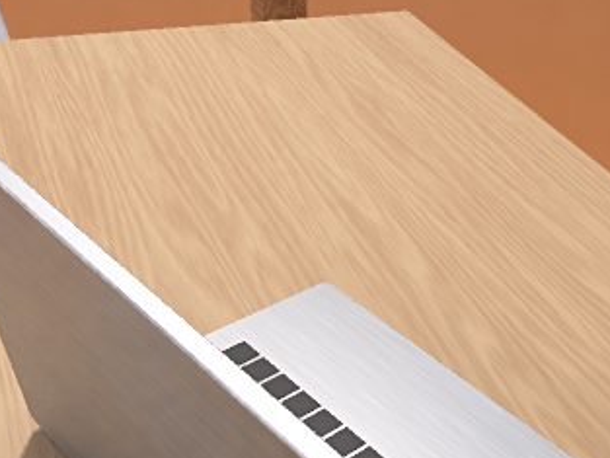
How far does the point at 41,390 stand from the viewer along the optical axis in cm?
45.8

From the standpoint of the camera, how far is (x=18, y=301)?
410mm

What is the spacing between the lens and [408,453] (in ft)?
1.59

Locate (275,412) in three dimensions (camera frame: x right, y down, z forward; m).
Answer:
(-0.008, 0.050, 0.249)

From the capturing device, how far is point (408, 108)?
0.89 m

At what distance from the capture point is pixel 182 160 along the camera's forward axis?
780 mm

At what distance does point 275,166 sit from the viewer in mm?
777

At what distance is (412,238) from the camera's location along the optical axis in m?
0.69

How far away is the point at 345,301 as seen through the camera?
0.60m

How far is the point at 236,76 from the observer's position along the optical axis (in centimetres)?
92.7
